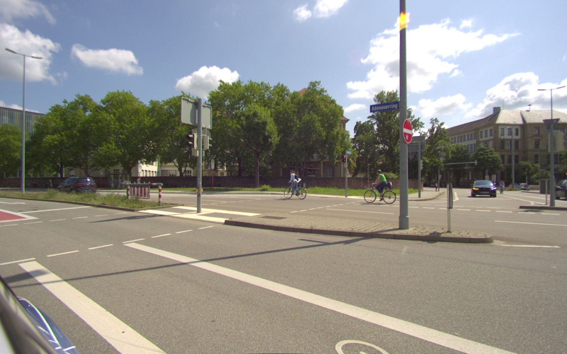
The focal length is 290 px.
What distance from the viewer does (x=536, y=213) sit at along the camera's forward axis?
1081 centimetres

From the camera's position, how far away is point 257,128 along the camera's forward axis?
3240 cm

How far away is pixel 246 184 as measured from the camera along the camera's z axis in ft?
176

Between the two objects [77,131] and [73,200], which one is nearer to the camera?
[73,200]

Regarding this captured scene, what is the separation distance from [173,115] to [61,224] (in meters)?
52.7

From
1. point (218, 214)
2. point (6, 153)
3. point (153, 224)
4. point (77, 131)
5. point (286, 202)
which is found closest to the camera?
point (153, 224)

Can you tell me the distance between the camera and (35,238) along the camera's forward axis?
25.0 ft

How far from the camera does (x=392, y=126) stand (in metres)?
67.2

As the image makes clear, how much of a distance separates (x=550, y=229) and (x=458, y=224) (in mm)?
2051

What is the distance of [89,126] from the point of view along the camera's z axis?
174 feet

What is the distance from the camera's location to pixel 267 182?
5343 cm

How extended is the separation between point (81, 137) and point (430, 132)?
7021cm

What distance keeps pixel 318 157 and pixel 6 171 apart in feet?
257

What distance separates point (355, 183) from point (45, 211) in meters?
47.4

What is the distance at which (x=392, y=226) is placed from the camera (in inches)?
304

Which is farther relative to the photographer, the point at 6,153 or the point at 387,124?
the point at 6,153

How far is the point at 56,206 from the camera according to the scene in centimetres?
1664

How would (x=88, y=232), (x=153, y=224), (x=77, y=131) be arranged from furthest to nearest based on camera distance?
(x=77, y=131), (x=153, y=224), (x=88, y=232)

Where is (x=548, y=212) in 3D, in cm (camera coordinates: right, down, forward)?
(1023, 134, 1118)

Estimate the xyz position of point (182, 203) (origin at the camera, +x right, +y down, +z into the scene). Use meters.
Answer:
(-5.64, 1.57, 17.11)

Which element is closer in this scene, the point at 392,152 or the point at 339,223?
the point at 339,223

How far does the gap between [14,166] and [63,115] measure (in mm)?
27140

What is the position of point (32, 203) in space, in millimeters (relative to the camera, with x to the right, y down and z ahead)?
(-16256, 1753, 19411)
